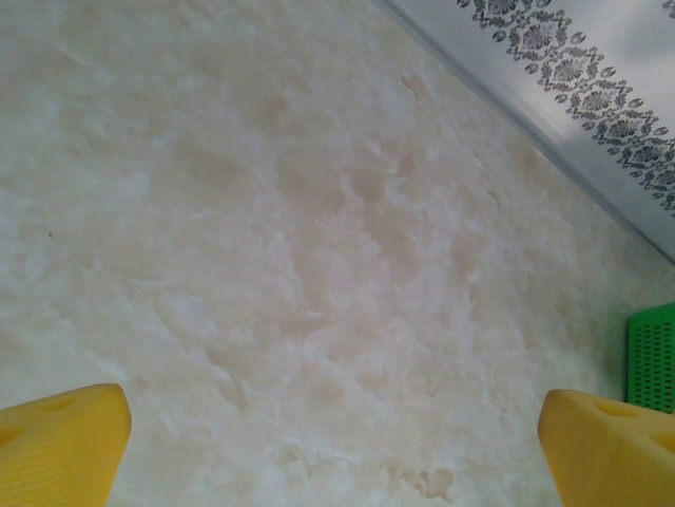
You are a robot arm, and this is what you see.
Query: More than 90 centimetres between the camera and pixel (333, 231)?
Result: no
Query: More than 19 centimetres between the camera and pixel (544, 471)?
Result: yes
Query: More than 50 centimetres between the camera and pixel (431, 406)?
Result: no
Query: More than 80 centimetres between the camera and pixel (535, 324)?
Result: no
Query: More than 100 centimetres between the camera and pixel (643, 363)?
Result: no
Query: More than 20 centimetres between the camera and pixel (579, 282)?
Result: yes
